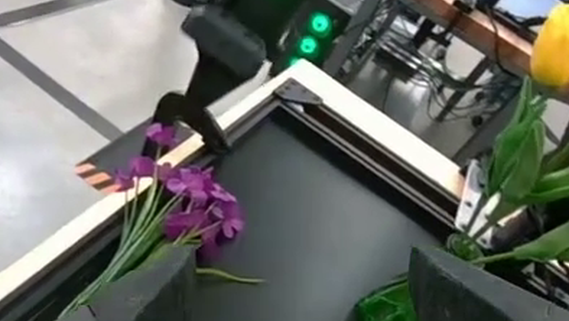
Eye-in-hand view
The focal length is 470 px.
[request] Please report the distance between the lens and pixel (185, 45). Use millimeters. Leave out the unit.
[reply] 2241
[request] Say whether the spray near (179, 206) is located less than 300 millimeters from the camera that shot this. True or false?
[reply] false
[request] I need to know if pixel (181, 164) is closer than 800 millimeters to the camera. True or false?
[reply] true
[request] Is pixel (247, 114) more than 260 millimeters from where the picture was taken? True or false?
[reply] true
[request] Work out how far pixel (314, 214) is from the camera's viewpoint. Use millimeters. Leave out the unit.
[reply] 542
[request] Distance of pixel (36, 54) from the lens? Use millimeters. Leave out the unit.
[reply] 1780
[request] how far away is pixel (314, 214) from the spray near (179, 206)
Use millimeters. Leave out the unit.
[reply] 182
